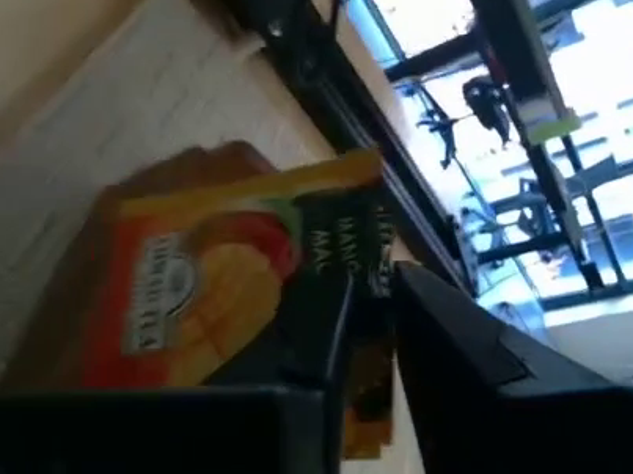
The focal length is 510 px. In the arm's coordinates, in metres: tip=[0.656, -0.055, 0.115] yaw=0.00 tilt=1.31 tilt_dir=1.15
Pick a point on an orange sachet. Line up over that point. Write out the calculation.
Orange sachet: pixel (217, 278)
Where the gripper would land: (377, 280)
Offset right in the image ≈ -0.010 m
Offset up in the image ≈ 0.008 m
Image right, in the arm's axes = (cos(yaw), sin(yaw)) = (cos(0.00), sin(0.00)) = (1.000, 0.000)
Image up, in the arm's axes = (-sin(yaw), cos(yaw)) = (0.000, 1.000)
Move = offset right · image right + offset up · image up = -0.010 · (1.000, 0.000) + 0.008 · (0.000, 1.000) = (-0.010, 0.008) m
Goal = tip + move = (0.656, -0.055) + (-0.010, 0.008) = (0.646, -0.047) m
Length of the move = √((-0.010)² + 0.008²) = 0.013 m
Already lined up (within 0.02 m)? 0.013 < 0.02, so yes
